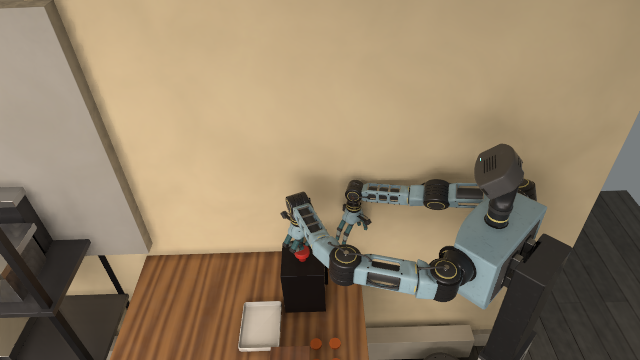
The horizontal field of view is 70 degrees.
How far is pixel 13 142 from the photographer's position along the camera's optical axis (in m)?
1.560

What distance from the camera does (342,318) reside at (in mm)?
1764

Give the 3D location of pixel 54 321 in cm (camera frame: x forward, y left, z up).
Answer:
(167.6, 98.0, -52.2)

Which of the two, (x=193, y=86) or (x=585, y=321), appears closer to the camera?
(x=193, y=86)

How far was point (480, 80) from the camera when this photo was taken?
1.497 m

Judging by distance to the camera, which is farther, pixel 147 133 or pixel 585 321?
pixel 585 321

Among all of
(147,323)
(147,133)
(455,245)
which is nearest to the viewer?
(455,245)

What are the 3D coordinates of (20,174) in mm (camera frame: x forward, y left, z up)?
(1652, 1090, 20)

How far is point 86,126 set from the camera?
1.522 m

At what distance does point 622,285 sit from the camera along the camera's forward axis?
280.1 centimetres

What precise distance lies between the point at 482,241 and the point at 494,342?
0.418 metres

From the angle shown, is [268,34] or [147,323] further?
[147,323]

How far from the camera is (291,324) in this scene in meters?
1.752

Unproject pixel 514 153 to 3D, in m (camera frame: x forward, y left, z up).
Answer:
(1.182, -0.506, 0.069)

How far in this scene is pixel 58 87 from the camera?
1.427m

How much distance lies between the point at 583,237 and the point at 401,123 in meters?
2.216

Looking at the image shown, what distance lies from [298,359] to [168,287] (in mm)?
727

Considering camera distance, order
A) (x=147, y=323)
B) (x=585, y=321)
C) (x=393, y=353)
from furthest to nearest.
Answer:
(x=585, y=321), (x=393, y=353), (x=147, y=323)

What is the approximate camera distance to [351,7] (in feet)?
4.386

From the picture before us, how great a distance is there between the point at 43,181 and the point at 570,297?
284.4 centimetres

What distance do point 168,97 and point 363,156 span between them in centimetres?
71.8

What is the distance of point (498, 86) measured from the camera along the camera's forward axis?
4.963 feet

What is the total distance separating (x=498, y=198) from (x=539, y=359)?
1.665 meters
